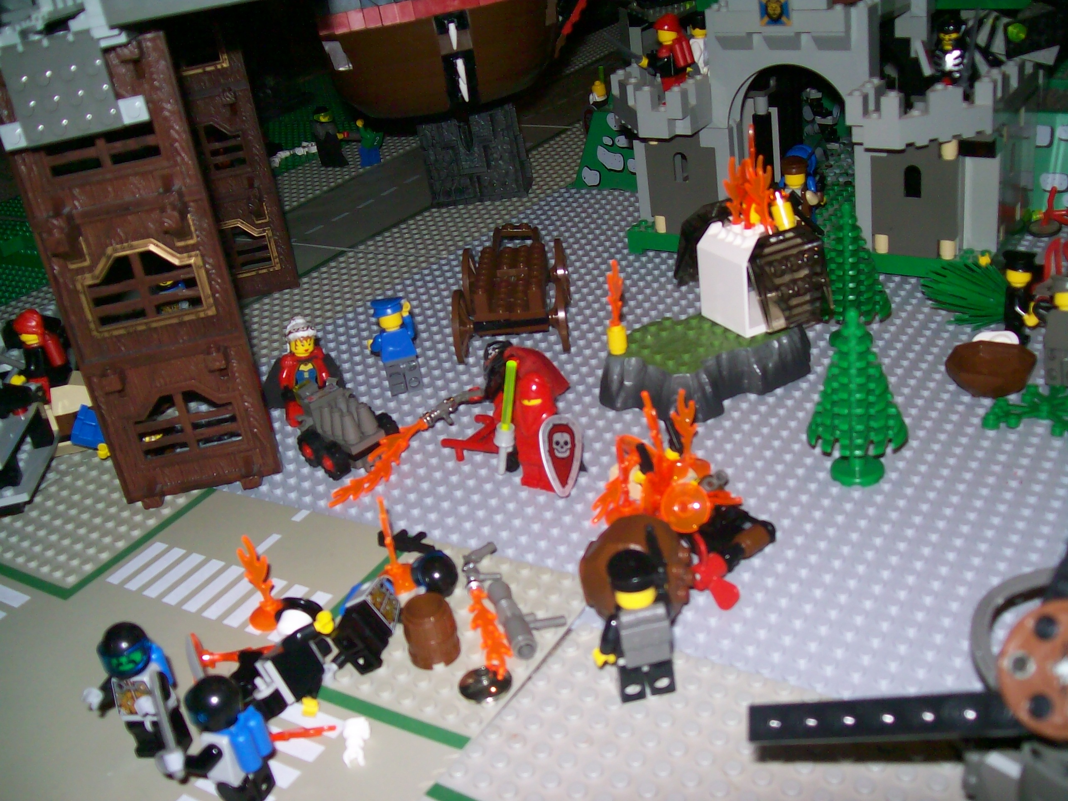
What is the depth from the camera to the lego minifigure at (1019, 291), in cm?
46.9
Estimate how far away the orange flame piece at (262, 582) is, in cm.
36.4
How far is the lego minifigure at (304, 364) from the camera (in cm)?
47.6
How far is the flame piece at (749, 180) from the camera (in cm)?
43.7
